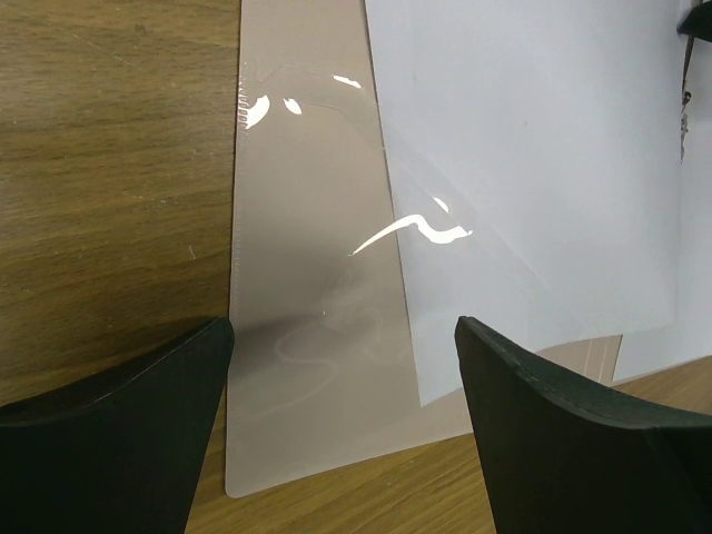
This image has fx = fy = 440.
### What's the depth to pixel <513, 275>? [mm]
Looks like 228mm.

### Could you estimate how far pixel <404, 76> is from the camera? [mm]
Looks like 169mm.

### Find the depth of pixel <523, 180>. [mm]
It's roughly 216mm from the lens.

